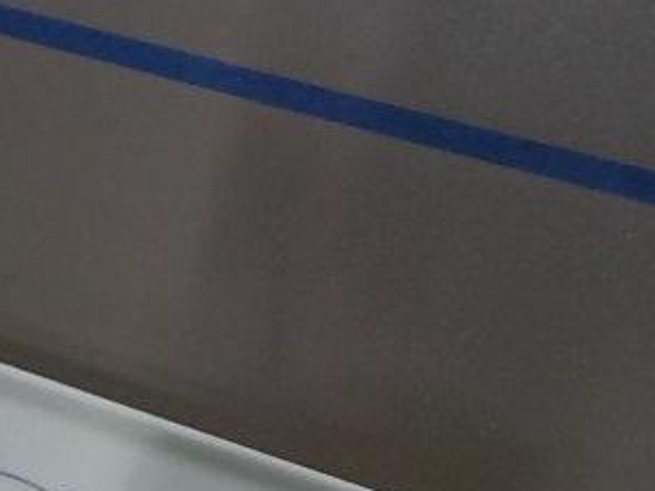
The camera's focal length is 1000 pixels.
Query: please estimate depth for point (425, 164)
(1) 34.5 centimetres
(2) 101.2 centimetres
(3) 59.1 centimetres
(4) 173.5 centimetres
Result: (1) 34.5 centimetres
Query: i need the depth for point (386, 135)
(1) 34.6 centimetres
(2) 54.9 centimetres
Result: (1) 34.6 centimetres
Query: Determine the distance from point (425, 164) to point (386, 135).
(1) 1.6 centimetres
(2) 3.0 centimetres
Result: (1) 1.6 centimetres
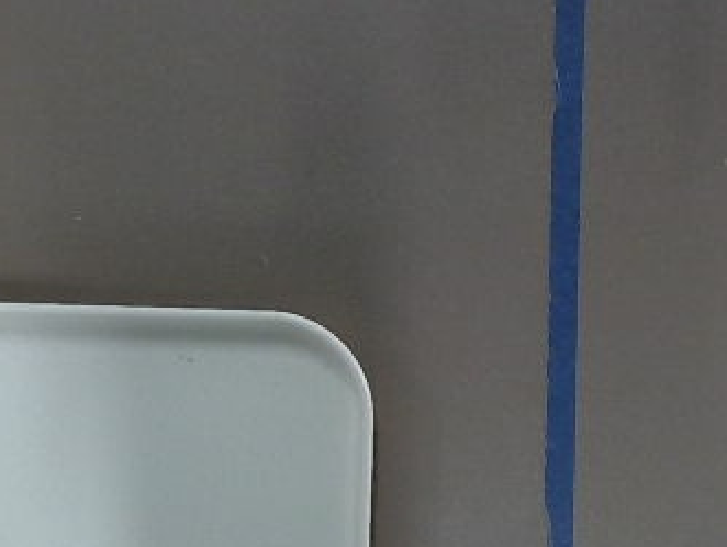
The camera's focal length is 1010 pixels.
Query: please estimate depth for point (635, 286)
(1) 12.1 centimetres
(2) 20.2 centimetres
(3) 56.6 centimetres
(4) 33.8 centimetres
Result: (4) 33.8 centimetres
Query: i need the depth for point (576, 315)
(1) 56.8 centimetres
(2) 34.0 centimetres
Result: (2) 34.0 centimetres
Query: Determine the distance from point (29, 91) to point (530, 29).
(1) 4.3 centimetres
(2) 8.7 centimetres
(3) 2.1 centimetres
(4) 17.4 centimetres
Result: (4) 17.4 centimetres
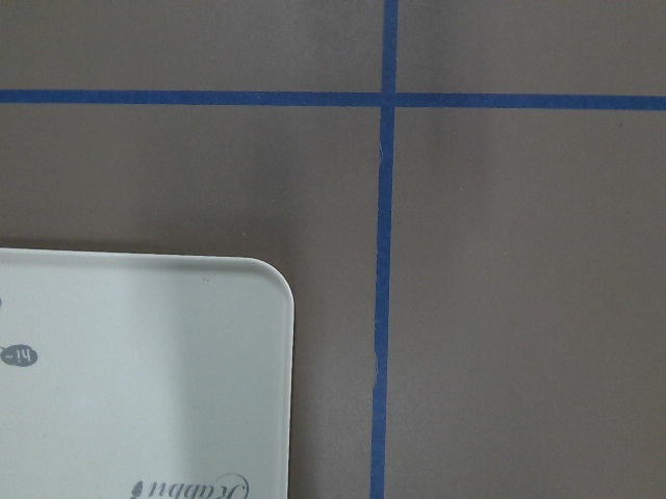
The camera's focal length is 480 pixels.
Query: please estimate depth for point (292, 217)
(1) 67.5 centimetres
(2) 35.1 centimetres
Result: (2) 35.1 centimetres
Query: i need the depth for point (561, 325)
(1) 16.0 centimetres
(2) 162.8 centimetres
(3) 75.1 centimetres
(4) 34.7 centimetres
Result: (4) 34.7 centimetres
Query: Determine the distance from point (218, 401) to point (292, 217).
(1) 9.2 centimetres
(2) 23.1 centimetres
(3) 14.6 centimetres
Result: (3) 14.6 centimetres
